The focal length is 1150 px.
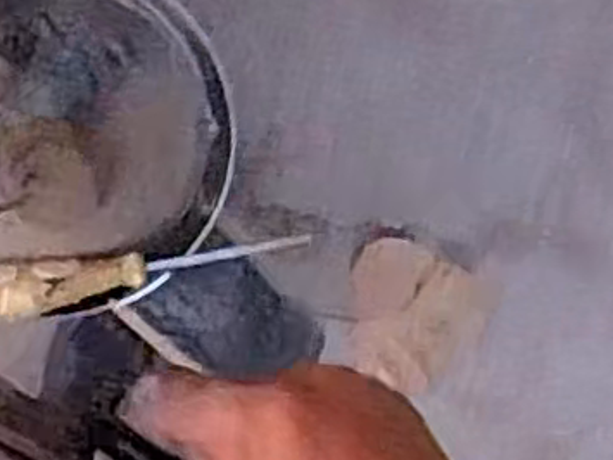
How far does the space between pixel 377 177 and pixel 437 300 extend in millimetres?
144

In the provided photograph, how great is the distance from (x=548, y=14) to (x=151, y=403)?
891mm

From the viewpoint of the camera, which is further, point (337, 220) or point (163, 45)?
point (337, 220)

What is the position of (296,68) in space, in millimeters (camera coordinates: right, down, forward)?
(-10, -157, 1110)

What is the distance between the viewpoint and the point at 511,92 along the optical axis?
112.0cm

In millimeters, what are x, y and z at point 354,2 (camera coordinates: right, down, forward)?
(47, -219, 1105)

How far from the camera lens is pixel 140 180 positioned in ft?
1.869

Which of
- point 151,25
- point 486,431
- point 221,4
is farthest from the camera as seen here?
point 486,431

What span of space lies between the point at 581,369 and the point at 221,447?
97.7 cm

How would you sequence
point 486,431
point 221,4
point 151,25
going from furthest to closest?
point 486,431, point 221,4, point 151,25

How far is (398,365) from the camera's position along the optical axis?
1184 mm

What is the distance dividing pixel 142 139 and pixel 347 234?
0.603 meters

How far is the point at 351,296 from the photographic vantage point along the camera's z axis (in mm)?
1165

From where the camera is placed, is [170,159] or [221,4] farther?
[221,4]

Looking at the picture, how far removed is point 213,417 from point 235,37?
2.741 feet

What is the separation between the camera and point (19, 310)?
55.6 centimetres

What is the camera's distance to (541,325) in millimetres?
1190

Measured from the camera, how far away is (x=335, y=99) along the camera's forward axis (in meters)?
1.118

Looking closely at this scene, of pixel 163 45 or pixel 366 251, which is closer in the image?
pixel 163 45

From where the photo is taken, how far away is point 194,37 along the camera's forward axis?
56.3cm

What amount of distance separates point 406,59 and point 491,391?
1.169ft

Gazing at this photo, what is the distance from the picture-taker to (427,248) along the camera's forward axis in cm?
115.9

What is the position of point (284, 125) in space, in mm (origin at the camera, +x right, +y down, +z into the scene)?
(-22, -102, 1117)
